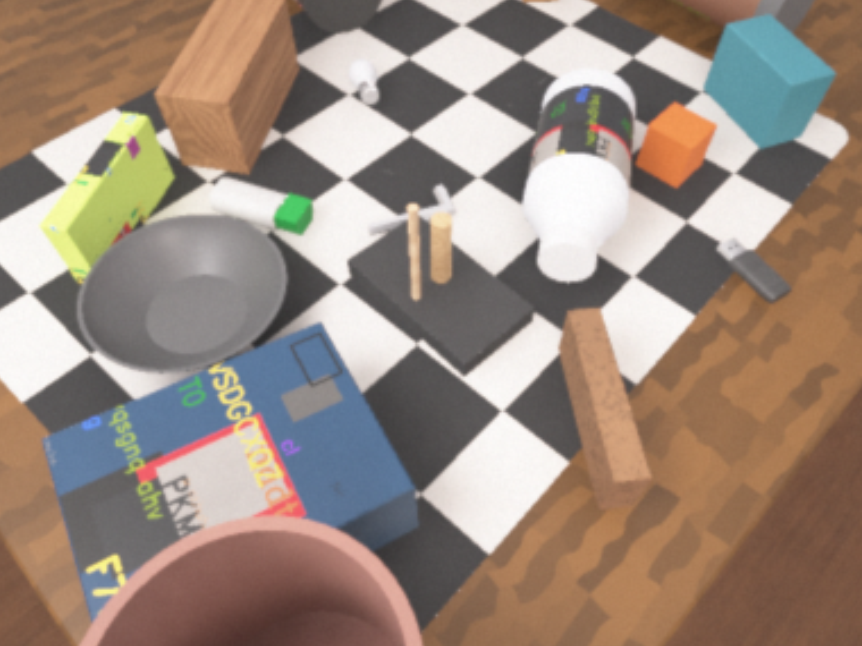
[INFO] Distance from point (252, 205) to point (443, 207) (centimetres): 10.8
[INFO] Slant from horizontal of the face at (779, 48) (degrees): 0
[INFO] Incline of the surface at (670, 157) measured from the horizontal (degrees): 90
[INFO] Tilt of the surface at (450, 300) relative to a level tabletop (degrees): 0
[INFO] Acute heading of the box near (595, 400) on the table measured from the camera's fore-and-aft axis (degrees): 6
